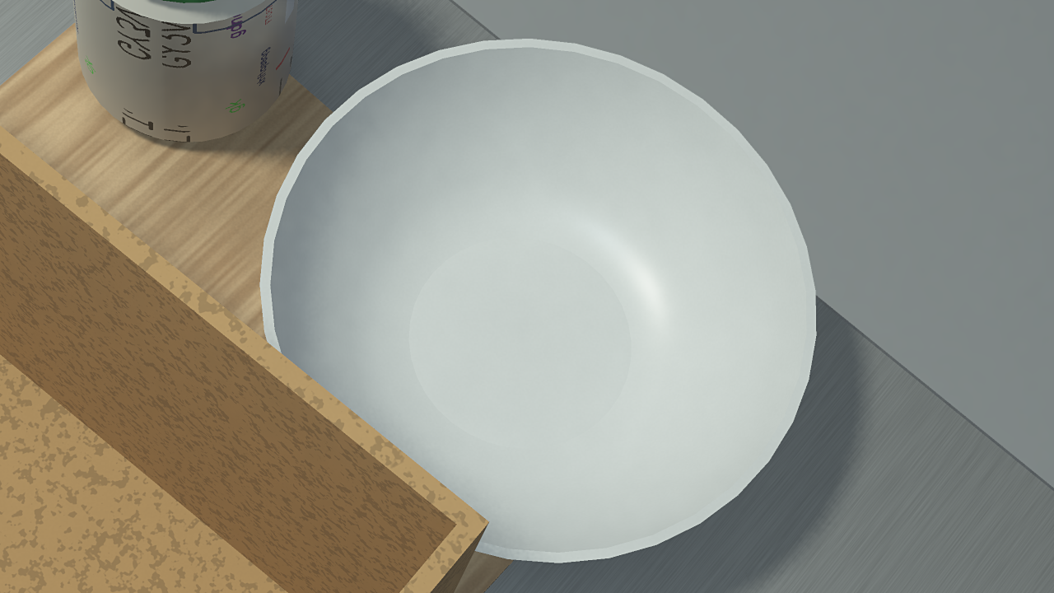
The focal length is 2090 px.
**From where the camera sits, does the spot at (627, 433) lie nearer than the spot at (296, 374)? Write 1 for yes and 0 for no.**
0

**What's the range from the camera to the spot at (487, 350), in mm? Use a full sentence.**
The distance from the camera to the spot at (487, 350) comes out to 651 mm.

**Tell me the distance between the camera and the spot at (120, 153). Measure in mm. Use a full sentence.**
In this image, the depth of the spot at (120, 153) is roughly 662 mm.

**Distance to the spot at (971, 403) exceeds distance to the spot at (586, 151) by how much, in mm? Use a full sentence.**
The depth of the spot at (971, 403) exceeds that of the spot at (586, 151) by 1032 mm.

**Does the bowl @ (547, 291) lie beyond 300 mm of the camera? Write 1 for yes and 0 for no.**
1

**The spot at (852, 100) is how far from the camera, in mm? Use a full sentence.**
The spot at (852, 100) lies at roughly 1785 mm from the camera.

